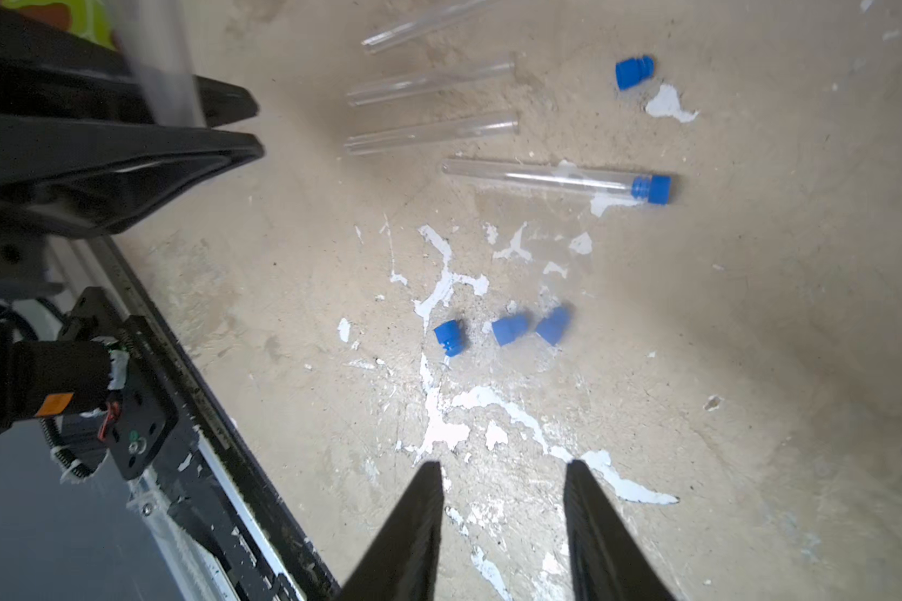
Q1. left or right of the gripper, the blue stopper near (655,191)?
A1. Right.

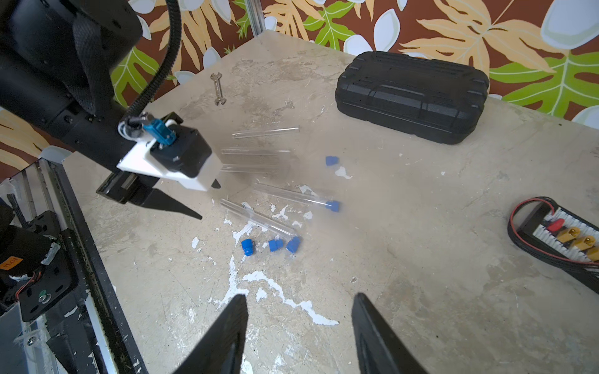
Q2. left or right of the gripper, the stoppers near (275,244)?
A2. Left.

